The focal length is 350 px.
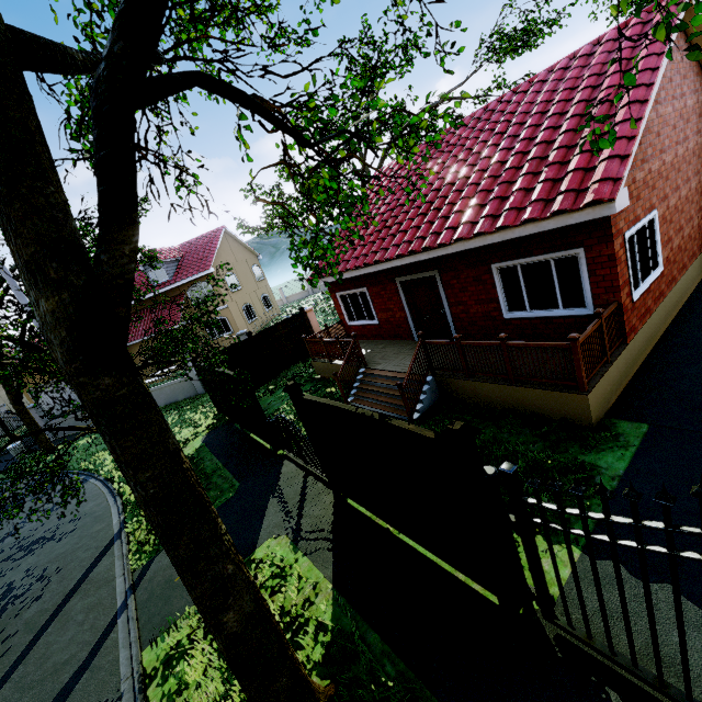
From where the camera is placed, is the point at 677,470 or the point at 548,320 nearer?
the point at 677,470

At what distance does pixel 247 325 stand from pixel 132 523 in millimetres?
22291

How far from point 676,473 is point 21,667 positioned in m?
11.4

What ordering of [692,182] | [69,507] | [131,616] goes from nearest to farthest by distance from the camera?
[131,616], [692,182], [69,507]

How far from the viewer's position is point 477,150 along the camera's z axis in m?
9.87

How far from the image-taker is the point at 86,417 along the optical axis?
7691mm

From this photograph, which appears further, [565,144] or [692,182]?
[692,182]

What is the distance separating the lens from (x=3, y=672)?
20.8 feet

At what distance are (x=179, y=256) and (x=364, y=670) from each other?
3176 centimetres

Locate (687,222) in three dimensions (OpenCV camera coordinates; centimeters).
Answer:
(881, -338, 920)

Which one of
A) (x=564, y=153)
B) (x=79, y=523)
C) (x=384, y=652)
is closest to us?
(x=384, y=652)

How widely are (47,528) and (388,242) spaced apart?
13963 mm

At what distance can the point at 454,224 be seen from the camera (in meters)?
8.61

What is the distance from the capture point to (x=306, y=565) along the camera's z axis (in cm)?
601

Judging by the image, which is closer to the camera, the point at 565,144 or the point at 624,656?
the point at 624,656

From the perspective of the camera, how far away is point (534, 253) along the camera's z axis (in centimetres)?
767

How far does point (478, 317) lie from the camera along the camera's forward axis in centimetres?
954

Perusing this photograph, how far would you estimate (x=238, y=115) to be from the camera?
3.81m

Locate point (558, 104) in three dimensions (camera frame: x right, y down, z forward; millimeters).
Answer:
(4895, -5799, 8266)

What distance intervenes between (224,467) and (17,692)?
5.36 m

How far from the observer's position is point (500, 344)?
7062mm

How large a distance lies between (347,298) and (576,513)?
11.7 meters

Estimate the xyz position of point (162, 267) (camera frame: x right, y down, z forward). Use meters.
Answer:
(-14.96, -6.68, 27.92)
